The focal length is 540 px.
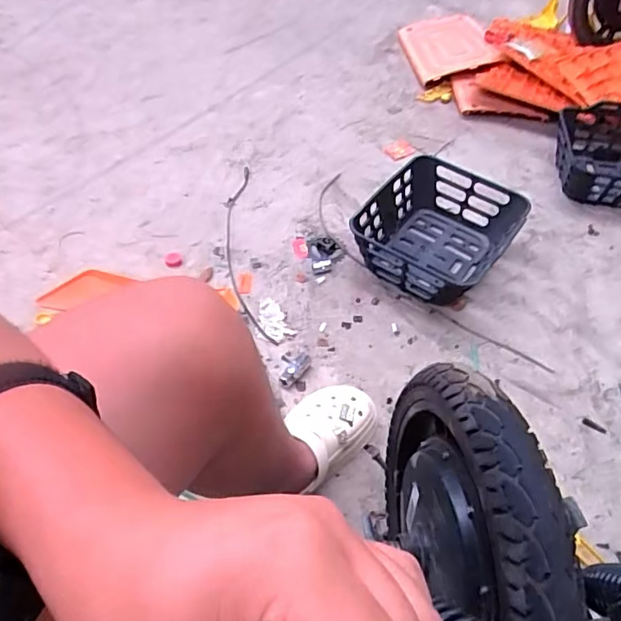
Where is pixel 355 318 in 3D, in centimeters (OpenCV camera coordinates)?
(9.1, 1.6, 108.9)

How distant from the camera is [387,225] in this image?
1215mm

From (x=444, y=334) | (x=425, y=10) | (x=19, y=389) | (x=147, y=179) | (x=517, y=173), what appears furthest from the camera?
(x=425, y=10)

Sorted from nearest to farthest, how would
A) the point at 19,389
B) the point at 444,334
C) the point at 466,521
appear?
the point at 19,389 < the point at 466,521 < the point at 444,334

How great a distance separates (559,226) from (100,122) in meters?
1.202

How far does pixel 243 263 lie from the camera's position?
1170 mm

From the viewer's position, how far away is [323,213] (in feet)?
4.286

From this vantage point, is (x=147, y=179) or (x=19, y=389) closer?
(x=19, y=389)

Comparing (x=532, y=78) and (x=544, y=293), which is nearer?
(x=544, y=293)

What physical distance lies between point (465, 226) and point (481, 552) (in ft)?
3.093

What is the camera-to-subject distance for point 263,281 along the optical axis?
1.142 metres

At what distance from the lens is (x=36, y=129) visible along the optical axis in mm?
1386

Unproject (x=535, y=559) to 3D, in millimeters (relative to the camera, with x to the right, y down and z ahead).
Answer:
(172, 190, 406)

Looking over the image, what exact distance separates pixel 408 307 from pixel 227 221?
467 millimetres

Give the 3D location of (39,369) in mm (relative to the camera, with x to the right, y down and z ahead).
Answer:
(-133, 29, 266)

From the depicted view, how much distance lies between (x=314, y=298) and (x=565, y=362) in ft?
1.673

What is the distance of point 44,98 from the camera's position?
4.796ft

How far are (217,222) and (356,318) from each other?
1.367 feet

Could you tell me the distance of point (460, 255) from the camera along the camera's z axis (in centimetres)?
123.9

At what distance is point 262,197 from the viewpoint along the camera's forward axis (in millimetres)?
1314

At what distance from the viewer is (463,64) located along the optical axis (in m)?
1.822

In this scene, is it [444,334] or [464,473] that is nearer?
[464,473]

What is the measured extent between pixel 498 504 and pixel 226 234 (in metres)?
0.930
